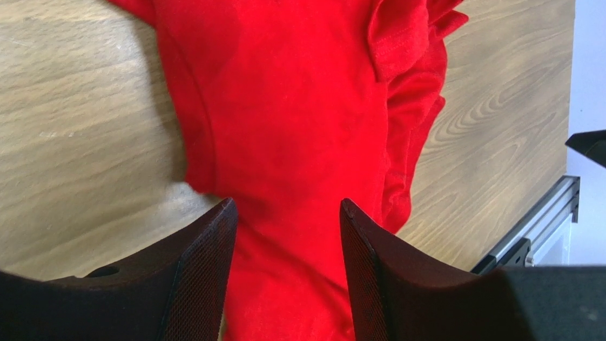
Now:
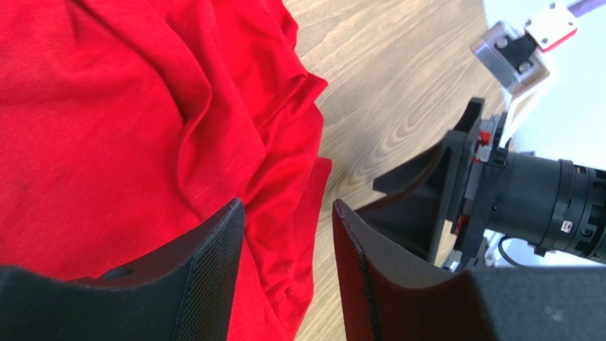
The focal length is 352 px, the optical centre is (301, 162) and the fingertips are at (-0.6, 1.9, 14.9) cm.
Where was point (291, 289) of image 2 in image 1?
[396, 201]
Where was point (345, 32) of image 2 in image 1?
out of view
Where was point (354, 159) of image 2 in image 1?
[455, 111]
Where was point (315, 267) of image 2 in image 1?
[413, 193]
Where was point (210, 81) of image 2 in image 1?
out of view
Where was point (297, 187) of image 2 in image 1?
[430, 102]
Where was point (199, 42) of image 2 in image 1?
out of view
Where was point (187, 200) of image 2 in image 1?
[373, 54]
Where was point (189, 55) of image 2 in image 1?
out of view
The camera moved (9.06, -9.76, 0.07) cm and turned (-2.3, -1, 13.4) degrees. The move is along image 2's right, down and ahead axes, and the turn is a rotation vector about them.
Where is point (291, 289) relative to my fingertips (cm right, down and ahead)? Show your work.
In image 1: (396, 201)
Lens distortion: small
Corrected for the turn = (396, 201) rotated by (2.3, 1, -13.4) degrees = (407, 163)
Shift in y = 163 - 289 = -126 px
Pixels from centre = 163 - 162 = 1 px
Depth = (focal length * move down - pixels from centre * move ahead) / shift = (352 * (-9.76) - 1 * 0.07) / (-126) = (-3435.52 - 0.07) / (-126) = -3435.59 / (-126) = 27.3 cm
Right of the camera = (x - centre x) * depth / focal length = (291 - 301) * 27.3 / 352 = -0.8 cm
Down from the camera = (y - centre y) * depth / focal length = (289 - 162) * 27.3 / 352 = 9.8 cm
From the fingertips = (right, down, depth) - fingertips = (-0.8, 9.8, 27.3) - (-0.6, 1.9, 14.9) = (-0.2, 7.9, 12.4) cm
Between the fingers? no
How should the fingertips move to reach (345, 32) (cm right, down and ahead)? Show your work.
In image 1: out of view, so can't triangulate
Depth: about 32.9 cm
Right of the camera: about 4.2 cm
Down from the camera: about -12.3 cm
From the fingertips = (right, down, depth) - fingertips = (4.2, -12.3, 32.9) - (-0.6, 1.9, 14.9) = (4.8, -14.2, 18.0) cm
Between the fingers? no
